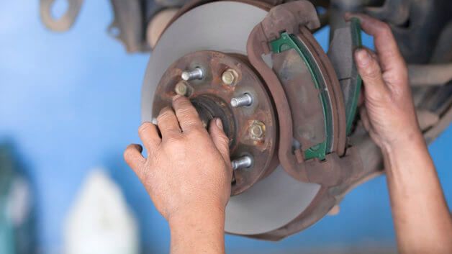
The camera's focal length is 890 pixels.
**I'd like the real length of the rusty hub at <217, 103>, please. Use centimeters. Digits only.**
16.6

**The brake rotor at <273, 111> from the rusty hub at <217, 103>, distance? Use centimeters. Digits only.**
7.4

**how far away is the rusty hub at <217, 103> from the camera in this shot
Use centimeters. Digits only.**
103.5

